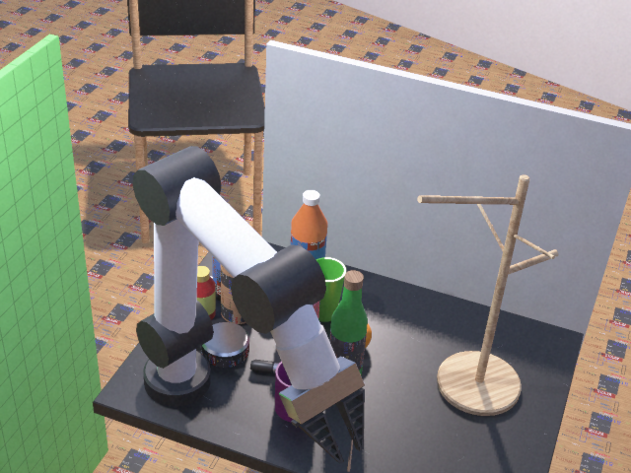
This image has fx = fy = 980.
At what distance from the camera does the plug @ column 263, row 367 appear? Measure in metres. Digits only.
1.69
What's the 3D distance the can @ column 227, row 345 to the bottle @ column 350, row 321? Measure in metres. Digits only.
0.24
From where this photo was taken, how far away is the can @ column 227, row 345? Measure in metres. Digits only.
1.70
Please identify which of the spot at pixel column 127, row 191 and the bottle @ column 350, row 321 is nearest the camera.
bottle @ column 350, row 321
